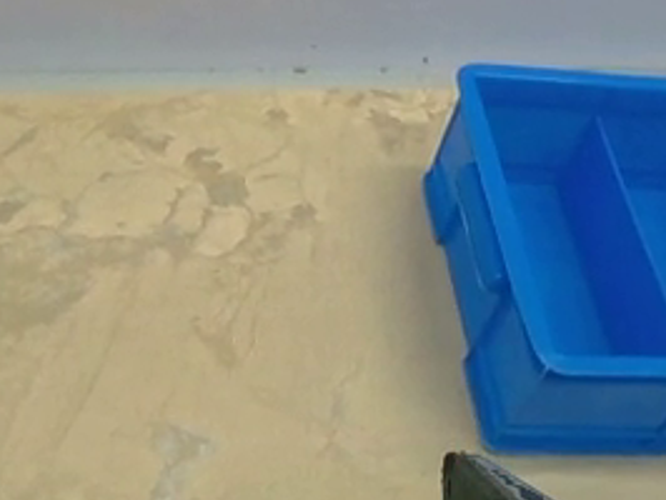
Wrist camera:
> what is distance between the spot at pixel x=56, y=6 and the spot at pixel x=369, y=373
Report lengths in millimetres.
294
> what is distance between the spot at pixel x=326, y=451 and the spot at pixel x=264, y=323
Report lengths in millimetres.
79
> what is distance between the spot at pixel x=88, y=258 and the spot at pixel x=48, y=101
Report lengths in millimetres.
124
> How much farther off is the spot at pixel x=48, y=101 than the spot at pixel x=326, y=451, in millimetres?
109
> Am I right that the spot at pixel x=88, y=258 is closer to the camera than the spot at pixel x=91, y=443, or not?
No.
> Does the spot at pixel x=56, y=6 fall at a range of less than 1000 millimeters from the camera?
Yes.
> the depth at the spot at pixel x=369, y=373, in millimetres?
507
